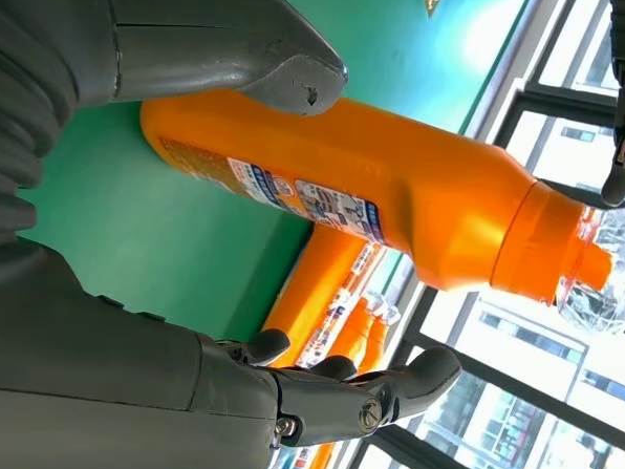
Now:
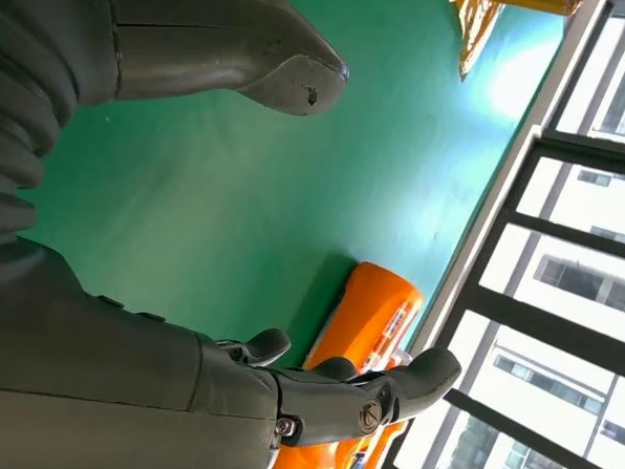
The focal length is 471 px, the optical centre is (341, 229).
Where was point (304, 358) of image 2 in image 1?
[275, 298]
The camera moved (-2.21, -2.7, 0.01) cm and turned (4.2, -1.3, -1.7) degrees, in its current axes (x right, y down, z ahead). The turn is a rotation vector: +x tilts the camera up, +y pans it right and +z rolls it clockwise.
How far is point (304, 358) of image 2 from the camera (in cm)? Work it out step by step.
In image 1: (275, 298)
Lens distortion: small
Corrected for the turn = (275, 298) rotated by (-4.2, 1.3, 1.7) degrees = (283, 332)
Shift in y = 332 - 358 = -26 px
Pixels from centre = 332 - 229 = 103 px
Depth = (focal length × move down - pixels from centre × move ahead) / shift = (471 × (-2.7) - 103 × 0.01) / (-26) = (-1271.7 - 1.03) / (-26) = -1272.73 / (-26) = 49.0 cm
